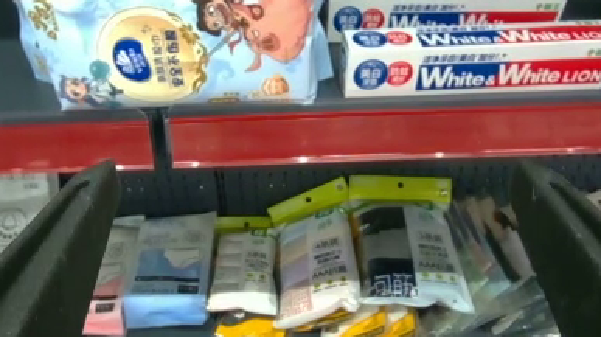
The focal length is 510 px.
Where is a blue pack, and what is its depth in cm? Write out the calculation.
Location: (188, 27)
Edge pixels: (36, 30), (318, 22)
Span in pixels = sqrt((318 - 36)^2 + (30 - 22)^2) = 282 px
Physical span: about 20.1 cm
Depth = focal length * physical span / span in pixels = 510 * 20.1 / 282 = 36.4 cm
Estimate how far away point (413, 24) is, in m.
0.466
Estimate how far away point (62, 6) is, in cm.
35.3
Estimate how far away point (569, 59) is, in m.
0.398
